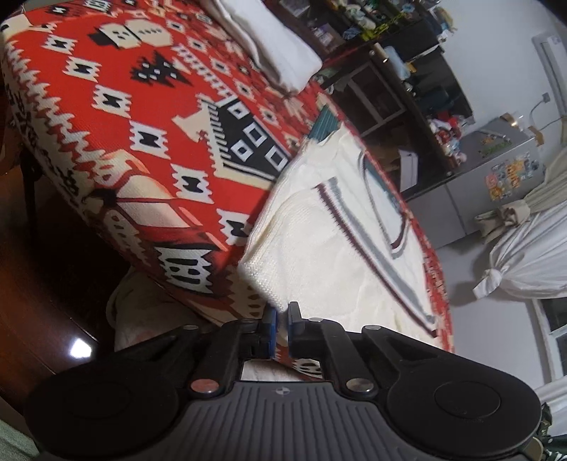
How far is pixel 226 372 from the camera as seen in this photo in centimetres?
6.6

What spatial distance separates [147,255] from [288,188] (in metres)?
0.131

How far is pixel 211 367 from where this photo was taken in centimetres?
6.8

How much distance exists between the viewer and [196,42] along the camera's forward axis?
0.242m

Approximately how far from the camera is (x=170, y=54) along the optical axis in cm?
19.8

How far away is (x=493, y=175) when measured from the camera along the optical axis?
1333 millimetres

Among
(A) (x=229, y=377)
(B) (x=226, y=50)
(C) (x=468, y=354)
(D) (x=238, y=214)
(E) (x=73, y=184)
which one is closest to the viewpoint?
(A) (x=229, y=377)

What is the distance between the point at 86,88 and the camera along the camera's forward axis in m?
0.120

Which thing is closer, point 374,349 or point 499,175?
point 374,349

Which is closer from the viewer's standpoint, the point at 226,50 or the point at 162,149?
the point at 162,149

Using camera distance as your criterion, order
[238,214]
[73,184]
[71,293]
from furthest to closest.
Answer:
[71,293] → [238,214] → [73,184]

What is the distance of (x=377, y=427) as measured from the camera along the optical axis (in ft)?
0.148

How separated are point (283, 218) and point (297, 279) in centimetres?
4.9

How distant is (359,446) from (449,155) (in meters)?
1.932

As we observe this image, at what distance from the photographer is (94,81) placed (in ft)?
0.413

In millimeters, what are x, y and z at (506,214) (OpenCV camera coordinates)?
(1500, -222, 1291)

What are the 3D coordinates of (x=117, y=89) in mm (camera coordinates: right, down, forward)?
(-123, -117, 141)

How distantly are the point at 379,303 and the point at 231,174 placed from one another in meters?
0.214

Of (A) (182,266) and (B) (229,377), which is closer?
(B) (229,377)

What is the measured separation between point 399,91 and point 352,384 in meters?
1.757

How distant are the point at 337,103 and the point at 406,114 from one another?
0.532 meters

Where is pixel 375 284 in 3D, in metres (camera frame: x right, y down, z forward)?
(0.108, 0.043, 0.295)

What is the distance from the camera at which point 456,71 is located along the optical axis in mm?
1363
